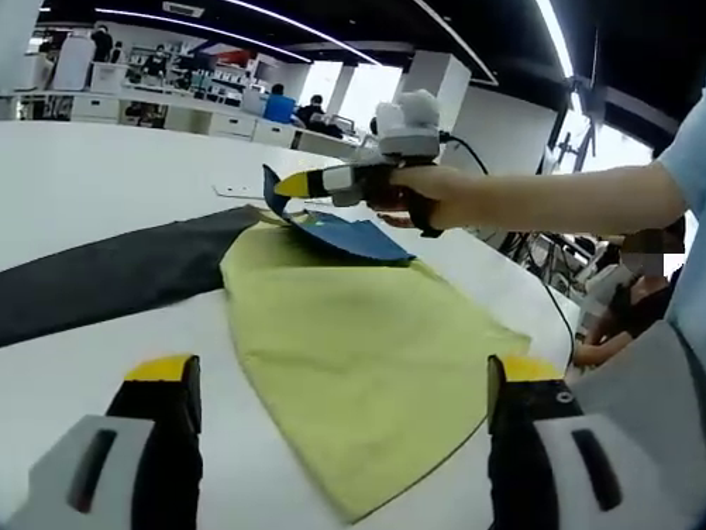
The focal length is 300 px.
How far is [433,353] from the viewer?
30.1cm

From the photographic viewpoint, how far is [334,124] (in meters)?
2.865

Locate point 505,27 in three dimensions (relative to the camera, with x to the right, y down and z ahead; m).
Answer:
(1.869, -2.718, 2.309)

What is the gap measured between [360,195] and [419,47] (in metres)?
5.059

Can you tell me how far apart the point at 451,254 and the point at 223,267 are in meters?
0.499

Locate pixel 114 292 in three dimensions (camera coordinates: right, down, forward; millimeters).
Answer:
(-208, 31, 199)

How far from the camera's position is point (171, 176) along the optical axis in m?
0.465

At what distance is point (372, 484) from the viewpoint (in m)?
0.154

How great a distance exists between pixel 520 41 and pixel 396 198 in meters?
3.953

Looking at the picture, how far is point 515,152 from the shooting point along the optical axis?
4.141 m

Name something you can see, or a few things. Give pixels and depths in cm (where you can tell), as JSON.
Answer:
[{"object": "white tabletop", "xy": [3, 206]}, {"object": "garment", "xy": [341, 340], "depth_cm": 27.2}]

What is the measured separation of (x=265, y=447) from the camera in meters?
0.156

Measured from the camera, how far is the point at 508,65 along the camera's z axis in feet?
10.611

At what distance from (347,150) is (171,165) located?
8.773 ft

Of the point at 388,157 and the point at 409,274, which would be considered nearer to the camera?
the point at 388,157

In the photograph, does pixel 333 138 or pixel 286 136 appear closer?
pixel 286 136

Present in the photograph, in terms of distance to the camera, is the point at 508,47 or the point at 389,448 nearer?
the point at 389,448

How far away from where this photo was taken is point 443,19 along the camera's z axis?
8.394ft
